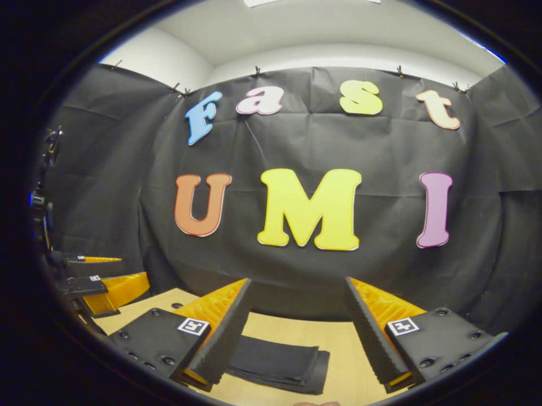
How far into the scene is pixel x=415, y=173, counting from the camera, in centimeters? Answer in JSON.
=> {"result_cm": 44.4}
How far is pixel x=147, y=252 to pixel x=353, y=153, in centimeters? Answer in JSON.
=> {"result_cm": 93.0}
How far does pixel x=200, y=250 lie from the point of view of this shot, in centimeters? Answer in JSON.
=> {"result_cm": 66.0}
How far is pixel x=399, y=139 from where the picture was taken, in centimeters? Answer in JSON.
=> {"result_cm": 48.3}
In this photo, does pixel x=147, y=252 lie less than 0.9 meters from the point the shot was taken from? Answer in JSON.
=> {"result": true}
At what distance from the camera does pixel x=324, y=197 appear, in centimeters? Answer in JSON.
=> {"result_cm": 53.9}
